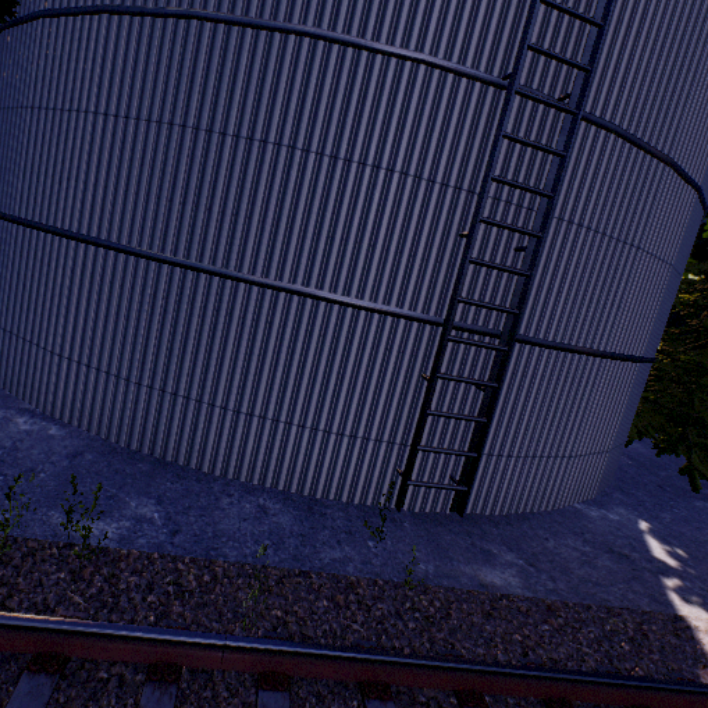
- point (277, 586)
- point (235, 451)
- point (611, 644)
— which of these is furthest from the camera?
point (235, 451)

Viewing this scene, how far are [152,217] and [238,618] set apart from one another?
15.9ft

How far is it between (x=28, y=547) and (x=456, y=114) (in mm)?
6652

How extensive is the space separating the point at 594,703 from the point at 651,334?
22.1 feet

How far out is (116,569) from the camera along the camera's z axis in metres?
4.02

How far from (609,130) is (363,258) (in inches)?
153

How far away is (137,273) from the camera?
5908mm

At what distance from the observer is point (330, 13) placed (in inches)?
203

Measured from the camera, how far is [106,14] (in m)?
5.54

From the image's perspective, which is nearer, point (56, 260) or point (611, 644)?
point (611, 644)

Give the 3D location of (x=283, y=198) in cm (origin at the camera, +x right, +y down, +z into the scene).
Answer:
(-92, -201, 555)

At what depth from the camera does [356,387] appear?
20.1 feet

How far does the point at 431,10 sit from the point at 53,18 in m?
5.48

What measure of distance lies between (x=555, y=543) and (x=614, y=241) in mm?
4580

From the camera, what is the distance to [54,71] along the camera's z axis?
6.02 metres

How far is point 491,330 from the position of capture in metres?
6.42

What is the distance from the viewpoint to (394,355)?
6.15m

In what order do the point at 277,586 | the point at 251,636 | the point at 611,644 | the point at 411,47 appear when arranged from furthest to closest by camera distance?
the point at 411,47, the point at 611,644, the point at 277,586, the point at 251,636

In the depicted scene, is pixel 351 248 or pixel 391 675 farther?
pixel 351 248

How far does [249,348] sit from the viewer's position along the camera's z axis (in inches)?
233

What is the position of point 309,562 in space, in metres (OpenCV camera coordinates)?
(-0.51, 2.28, 5.02)

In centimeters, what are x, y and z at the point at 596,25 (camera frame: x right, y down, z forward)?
(290, -397, 539)
